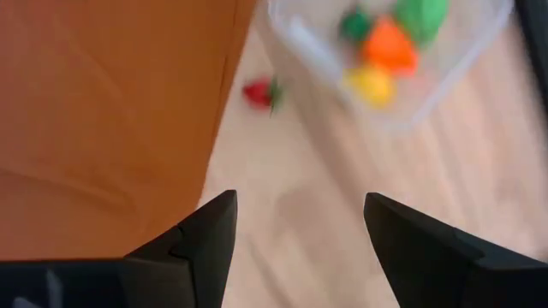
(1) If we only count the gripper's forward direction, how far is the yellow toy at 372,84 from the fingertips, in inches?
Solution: 7.1in
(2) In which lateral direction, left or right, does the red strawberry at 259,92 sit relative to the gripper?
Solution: left
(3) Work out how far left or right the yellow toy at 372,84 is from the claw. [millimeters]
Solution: 86mm to the right
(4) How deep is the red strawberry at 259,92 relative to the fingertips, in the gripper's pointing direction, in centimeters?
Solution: 18.7cm
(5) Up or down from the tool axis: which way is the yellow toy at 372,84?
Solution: up
